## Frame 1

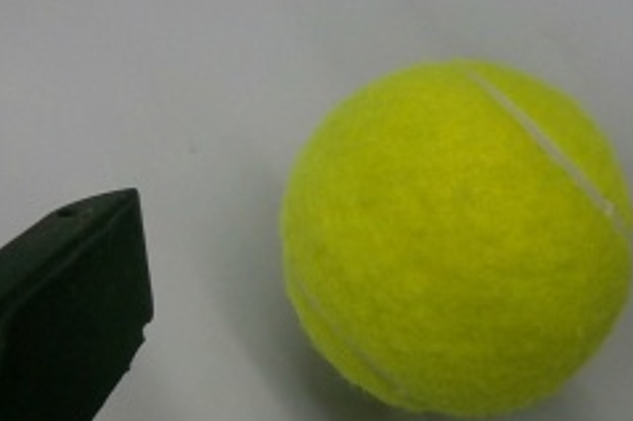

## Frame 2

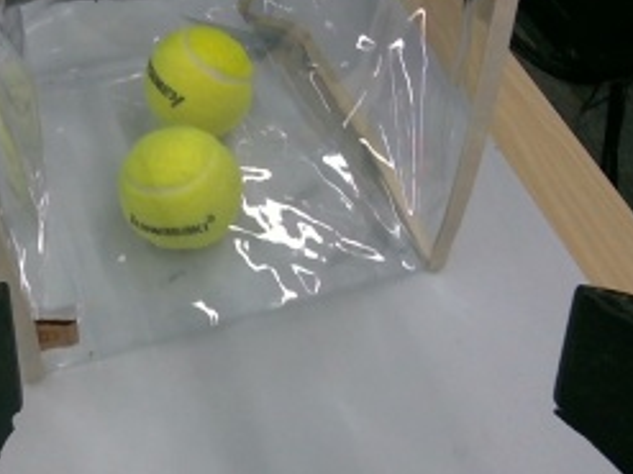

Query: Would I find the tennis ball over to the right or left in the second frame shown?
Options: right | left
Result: left
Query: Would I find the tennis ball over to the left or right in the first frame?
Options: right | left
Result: right
